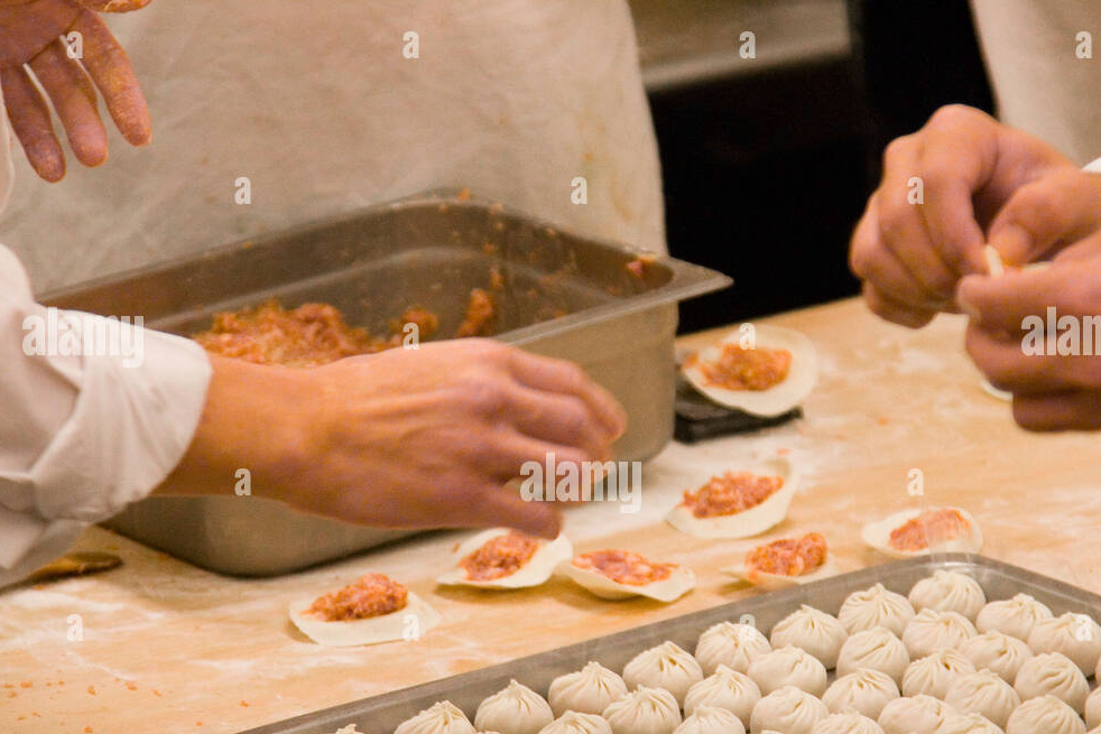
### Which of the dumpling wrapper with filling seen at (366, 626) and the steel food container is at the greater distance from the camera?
The steel food container

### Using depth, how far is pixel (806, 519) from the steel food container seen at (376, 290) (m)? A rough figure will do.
0.4 m

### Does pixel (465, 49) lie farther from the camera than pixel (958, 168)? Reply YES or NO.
YES

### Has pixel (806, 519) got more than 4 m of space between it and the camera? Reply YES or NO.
NO

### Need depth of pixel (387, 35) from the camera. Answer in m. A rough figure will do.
2.0 m

